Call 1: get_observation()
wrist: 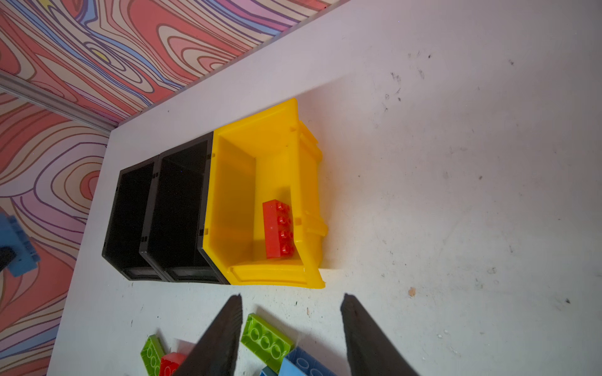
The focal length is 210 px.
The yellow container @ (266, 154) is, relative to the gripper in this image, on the left.
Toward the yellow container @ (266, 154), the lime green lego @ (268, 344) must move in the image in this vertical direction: up.
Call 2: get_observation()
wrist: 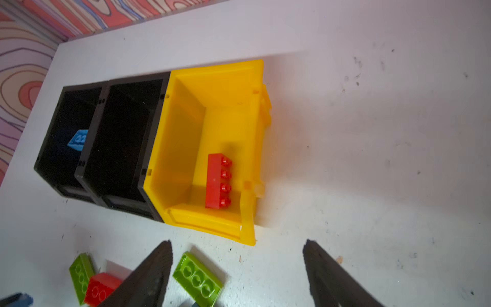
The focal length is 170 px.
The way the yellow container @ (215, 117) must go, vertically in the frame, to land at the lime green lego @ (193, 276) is down.
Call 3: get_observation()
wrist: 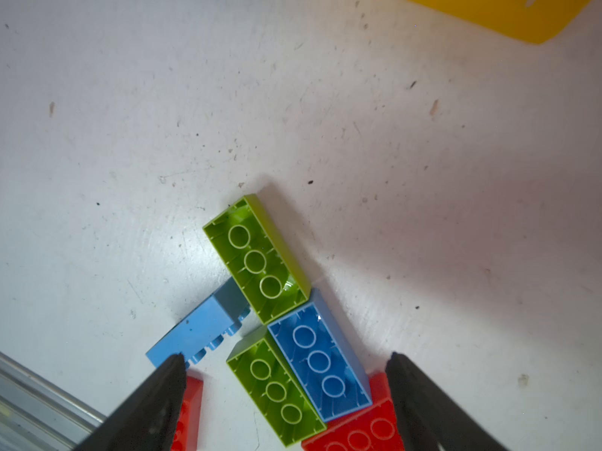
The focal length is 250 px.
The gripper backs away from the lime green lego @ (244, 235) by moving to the right.
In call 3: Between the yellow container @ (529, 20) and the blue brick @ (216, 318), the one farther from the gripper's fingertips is the yellow container.
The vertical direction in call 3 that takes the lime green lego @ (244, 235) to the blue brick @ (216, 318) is down.
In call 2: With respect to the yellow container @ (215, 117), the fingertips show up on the right side of the frame.
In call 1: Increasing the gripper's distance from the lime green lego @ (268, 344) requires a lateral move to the right.
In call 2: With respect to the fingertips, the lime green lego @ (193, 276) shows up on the left side of the frame.
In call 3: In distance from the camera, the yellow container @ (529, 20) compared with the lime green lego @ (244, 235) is closer.
